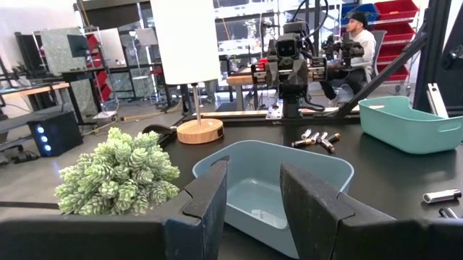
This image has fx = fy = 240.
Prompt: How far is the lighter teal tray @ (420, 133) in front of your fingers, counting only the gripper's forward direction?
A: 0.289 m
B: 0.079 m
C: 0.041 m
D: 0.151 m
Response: A

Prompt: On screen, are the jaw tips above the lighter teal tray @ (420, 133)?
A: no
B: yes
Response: A

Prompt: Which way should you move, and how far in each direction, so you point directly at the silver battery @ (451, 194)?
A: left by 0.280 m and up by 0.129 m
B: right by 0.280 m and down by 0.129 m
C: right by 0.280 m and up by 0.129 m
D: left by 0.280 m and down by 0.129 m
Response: B

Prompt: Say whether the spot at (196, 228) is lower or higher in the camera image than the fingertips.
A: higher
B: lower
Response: B

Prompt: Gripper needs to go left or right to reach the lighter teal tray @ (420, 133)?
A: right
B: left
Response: A

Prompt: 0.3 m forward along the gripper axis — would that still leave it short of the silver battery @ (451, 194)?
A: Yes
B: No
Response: B

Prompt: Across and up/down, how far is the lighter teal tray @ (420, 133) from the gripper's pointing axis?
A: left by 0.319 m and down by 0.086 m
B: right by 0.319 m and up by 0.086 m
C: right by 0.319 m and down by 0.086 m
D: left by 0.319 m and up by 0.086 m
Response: C

